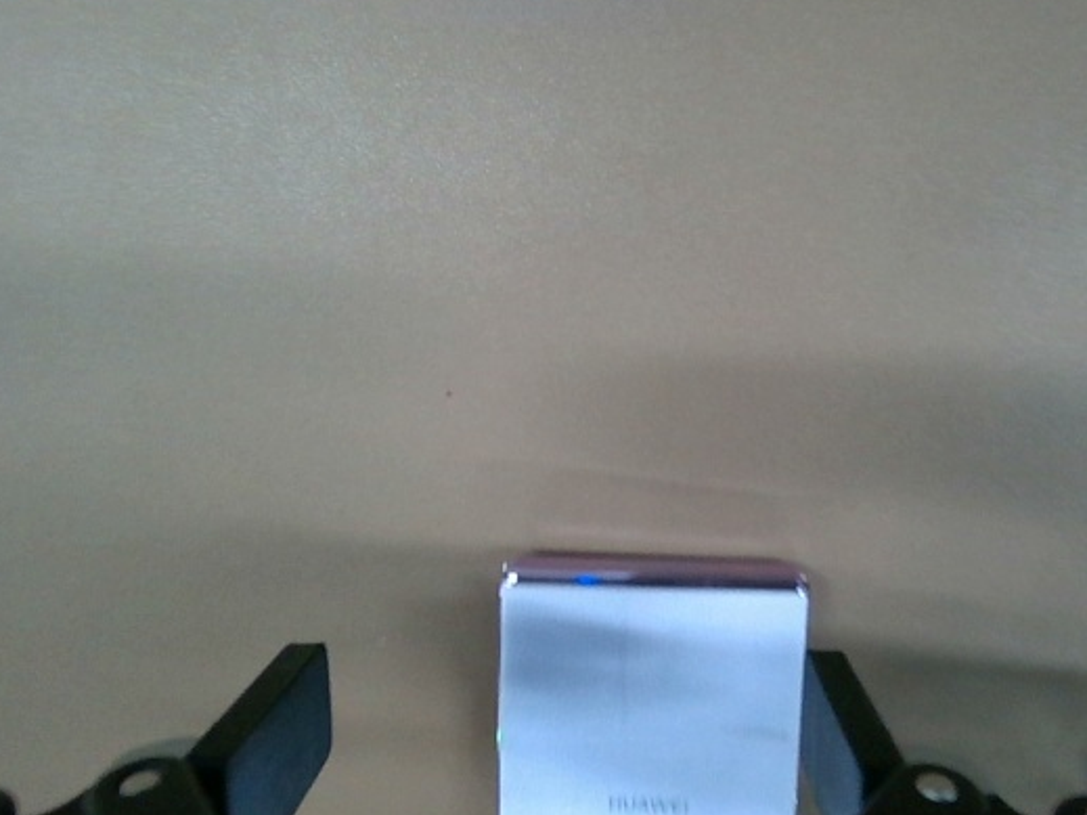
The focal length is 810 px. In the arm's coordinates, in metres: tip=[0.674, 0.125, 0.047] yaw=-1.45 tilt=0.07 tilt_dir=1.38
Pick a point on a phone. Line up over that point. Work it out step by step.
Phone: pixel (652, 669)
Going straight down, the gripper lands at: (590, 612)
Offset right in the image: about 0.014 m
Offset up in the image: about -0.015 m
Image right, in the arm's axes = (cos(yaw), sin(yaw)) = (cos(-1.45), sin(-1.45)) = (0.121, -0.993)
Image up, in the arm's axes = (-sin(yaw), cos(yaw)) = (0.993, 0.121)
Move = offset right * image right + offset up * image up = 0.014 * (0.121, -0.993) + (-0.015) * (0.993, 0.121) = (-0.013, -0.016) m
Goal = tip + move = (0.674, 0.125) + (-0.013, -0.016) = (0.661, 0.109) m
Distance to move = sqrt((-0.013)^2 + (-0.016)^2) = 0.021 m
Lined up before the move (within 0.02 m)? 0.021 >= 0.02, so no
